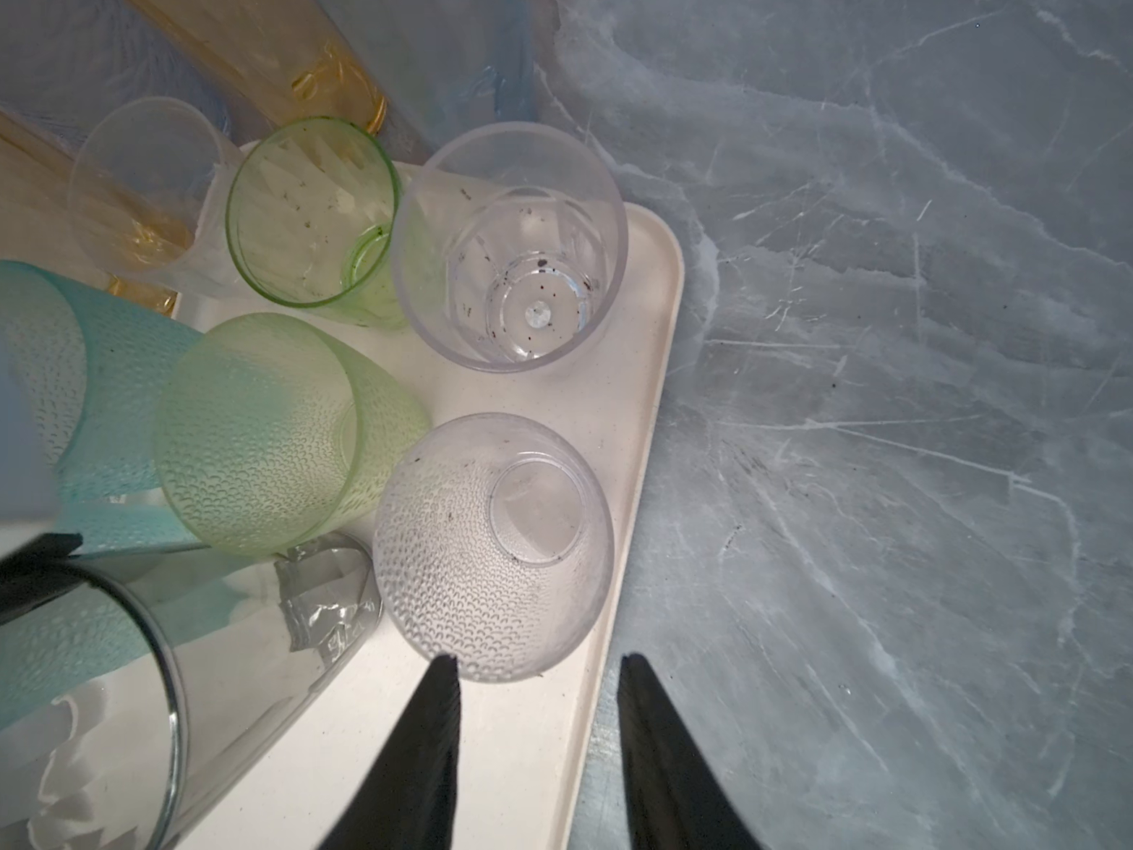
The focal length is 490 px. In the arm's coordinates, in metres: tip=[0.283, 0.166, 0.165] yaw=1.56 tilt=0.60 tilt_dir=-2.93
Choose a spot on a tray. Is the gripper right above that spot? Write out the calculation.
Tray: at (594, 396)
Where the gripper would land: (568, 601)
Gap right in the image ≈ 0.004 m
Gap up in the image ≈ 0.070 m
Image right, in the arm's axes = (cos(yaw), sin(yaw)) = (cos(1.56), sin(1.56)) = (0.011, 1.000)
Image up, in the arm's axes = (-sin(yaw), cos(yaw)) = (-1.000, 0.011)
Move = gap right · image right + gap up · image up = 0.004 · (0.011, 1.000) + 0.070 · (-1.000, 0.011) = (-0.070, 0.005) m
Goal = tip + move = (0.283, 0.166) + (-0.070, 0.005) = (0.213, 0.171) m
Length of the move = √((-0.070)² + 0.005²) = 0.070 m
Lined up (within 0.02 m)? 0.070 ≥ 0.02, so no
